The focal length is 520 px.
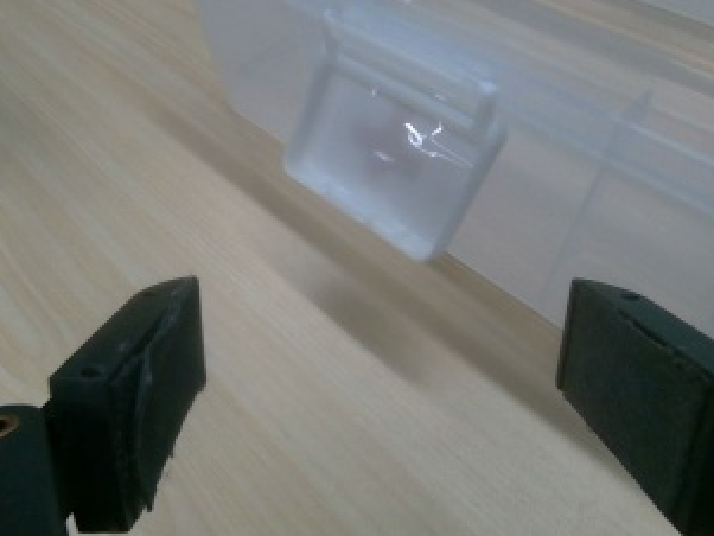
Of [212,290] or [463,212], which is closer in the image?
[463,212]

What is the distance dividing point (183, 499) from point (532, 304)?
0.492 feet

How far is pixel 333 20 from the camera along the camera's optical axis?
15.7 cm

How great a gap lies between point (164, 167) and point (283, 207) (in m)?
0.071

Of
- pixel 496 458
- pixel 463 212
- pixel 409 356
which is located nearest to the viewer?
pixel 463 212

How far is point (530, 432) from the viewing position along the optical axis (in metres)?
0.184

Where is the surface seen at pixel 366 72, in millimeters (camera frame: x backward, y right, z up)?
(-159, 3, 60)

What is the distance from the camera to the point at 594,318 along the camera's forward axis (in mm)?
90

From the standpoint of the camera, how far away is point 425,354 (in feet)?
0.663

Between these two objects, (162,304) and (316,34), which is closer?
(162,304)

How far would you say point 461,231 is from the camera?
0.694 feet

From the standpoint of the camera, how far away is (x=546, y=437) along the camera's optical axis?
18.4 centimetres

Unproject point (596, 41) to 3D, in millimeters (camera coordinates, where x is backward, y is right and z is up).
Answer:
(-298, 136, 129)

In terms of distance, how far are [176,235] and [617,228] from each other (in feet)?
0.598

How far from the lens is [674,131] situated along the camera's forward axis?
259mm

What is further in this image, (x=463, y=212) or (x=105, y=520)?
(x=463, y=212)

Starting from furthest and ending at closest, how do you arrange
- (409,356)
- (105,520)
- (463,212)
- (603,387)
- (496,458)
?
(409,356) > (496,458) > (463,212) > (603,387) > (105,520)

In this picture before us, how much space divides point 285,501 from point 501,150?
0.135 meters

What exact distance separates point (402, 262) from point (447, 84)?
97 mm

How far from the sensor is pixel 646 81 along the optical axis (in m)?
0.279

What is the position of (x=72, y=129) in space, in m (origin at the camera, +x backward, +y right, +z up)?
(-0.283, -0.160, 0.078)

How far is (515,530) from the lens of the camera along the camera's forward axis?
16.8 cm

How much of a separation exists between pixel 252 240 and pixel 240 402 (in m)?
0.076
